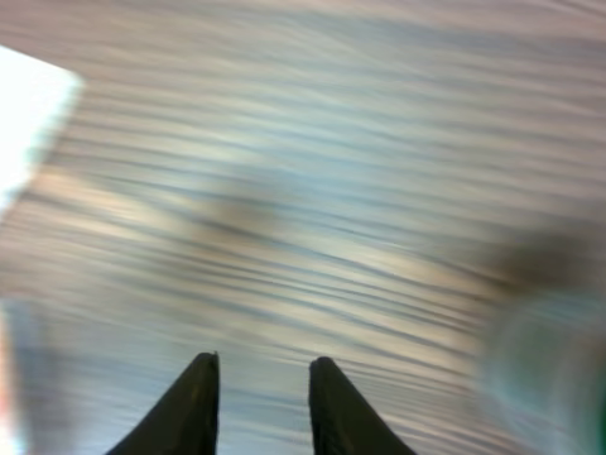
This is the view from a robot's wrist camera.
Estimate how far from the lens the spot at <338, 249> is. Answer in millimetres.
176 mm
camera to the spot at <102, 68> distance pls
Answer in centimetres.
16.3 cm
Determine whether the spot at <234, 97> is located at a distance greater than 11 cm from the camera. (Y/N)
Y
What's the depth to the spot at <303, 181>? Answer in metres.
0.175 m
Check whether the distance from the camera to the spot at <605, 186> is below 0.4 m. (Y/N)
Y
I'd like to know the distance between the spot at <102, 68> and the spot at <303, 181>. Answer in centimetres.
9.6 cm
